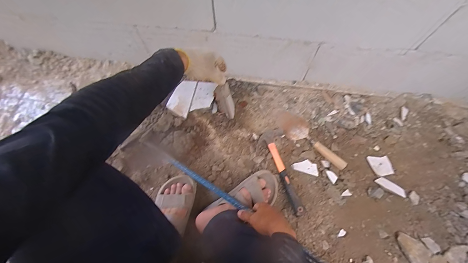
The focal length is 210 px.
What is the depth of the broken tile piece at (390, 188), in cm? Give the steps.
Edges: (376, 179), (406, 196)
True size ≈ 11.6 cm
Size in pixels = √((406 - 376)² + (196 - 179)²) = 34 px
Distance from the camera = focal length × true size / size in pixels = 210 × 11.6 / 34 = 71.6 cm
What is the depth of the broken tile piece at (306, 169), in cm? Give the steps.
Edges: (291, 165), (318, 174)
True size ≈ 10.0 cm
Size in pixels = √((318 - 291)² + (174 - 165)²) = 28 px
Distance from the camera = focal length × true size / size in pixels = 210 × 10.0 / 28 = 75.0 cm
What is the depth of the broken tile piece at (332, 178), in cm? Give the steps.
Edges: (326, 170), (335, 182)
True size ≈ 5.4 cm
Size in pixels = √((335 - 326)² + (182 - 170)²) = 15 px
Distance from the camera = focal length × true size / size in pixels = 210 × 5.4 / 15 = 75.6 cm
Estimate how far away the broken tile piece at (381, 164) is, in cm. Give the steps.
Edges: (366, 157), (394, 173)
True size ≈ 11.0 cm
Size in pixels = √((394 - 366)² + (173 - 157)²) = 32 px
Distance from the camera = focal length × true size / size in pixels = 210 × 11.0 / 32 = 72.2 cm
